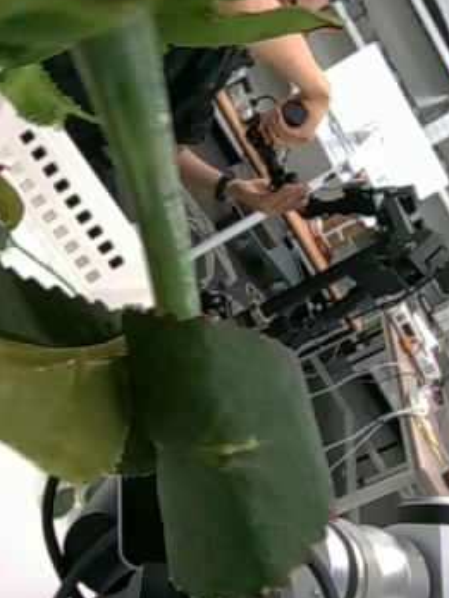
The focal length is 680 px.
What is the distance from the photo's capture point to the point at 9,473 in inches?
25.62

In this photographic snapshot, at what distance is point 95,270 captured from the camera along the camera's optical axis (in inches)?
35.86

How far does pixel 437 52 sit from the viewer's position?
4644 mm

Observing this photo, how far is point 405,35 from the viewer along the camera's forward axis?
183.51 inches

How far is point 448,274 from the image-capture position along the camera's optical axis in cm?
109.7

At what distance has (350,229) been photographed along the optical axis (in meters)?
3.939

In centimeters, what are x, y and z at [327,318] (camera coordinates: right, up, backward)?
(16.7, -3.0, -110.4)

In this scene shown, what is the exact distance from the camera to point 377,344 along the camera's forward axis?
4.722m

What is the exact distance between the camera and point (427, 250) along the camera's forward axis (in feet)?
3.420

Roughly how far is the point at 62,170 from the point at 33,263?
0.125 m

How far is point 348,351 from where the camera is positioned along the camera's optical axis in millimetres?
4776

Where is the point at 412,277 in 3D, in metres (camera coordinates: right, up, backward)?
(0.289, 0.035, -1.048)

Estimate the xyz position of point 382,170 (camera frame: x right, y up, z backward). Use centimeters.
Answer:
(69.1, 56.4, -292.7)
